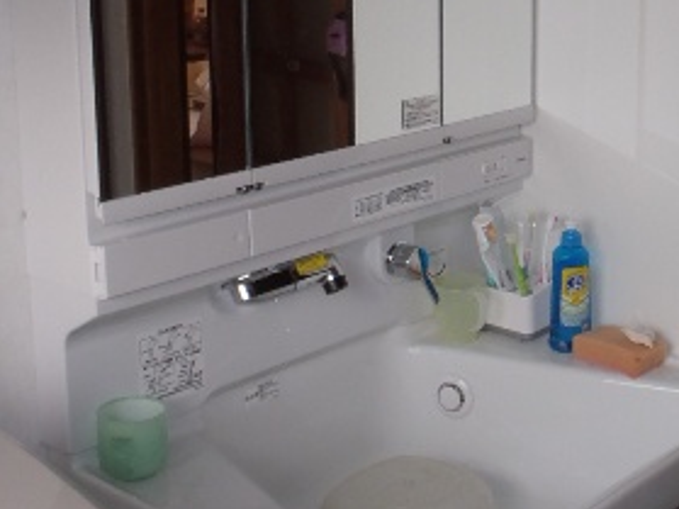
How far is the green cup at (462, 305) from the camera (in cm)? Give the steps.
Endpoints: (459, 274), (459, 343)
Real size ≈ 10.5 cm
Apparent size = 343 - 274 = 69 px
Focal length ≈ 1260 px
Depth = focal length · real size / apparent size = 1260 · 10.5 / 69 = 191.7 cm
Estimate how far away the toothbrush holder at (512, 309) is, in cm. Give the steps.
Endpoints: (483, 312), (550, 312)
Real size ≈ 10.4 cm
Apparent size = 550 - 483 = 67 px
Depth = focal length · real size / apparent size = 1260 · 10.4 / 67 = 195.6 cm
